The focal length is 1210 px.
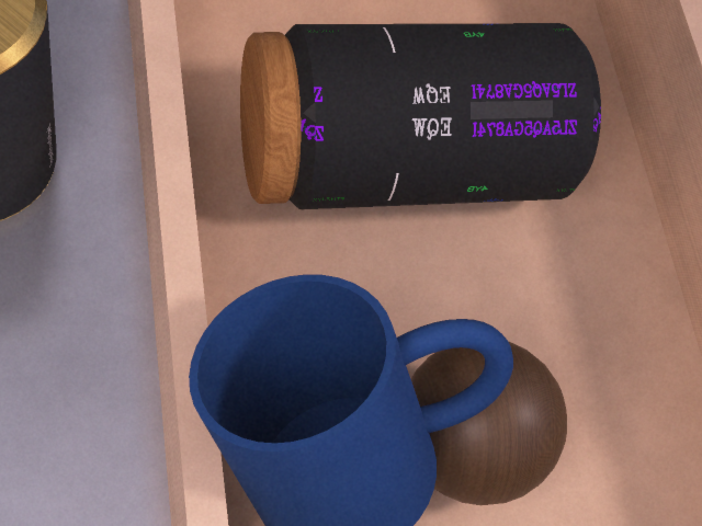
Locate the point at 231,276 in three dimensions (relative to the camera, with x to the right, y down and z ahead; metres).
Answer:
(-0.052, 0.006, 0.531)

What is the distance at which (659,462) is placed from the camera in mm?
526

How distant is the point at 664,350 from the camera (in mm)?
553

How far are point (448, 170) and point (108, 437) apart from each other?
0.180 metres

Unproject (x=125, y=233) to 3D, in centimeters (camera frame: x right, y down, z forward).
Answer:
(-10.0, -1.3, 53.5)

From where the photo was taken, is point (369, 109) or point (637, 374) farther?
point (637, 374)

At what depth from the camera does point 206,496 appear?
41.0 cm

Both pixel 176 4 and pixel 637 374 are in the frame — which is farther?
pixel 176 4

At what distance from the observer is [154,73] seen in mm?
487

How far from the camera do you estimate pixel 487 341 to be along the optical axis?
1.337 feet

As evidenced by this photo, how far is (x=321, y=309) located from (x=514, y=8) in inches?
10.72

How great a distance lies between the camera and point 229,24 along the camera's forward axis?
596 millimetres

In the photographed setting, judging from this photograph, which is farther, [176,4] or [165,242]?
[176,4]

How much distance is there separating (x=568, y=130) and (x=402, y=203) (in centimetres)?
7.8

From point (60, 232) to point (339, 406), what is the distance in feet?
0.499

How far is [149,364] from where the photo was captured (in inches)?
20.02

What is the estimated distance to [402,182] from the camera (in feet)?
1.682
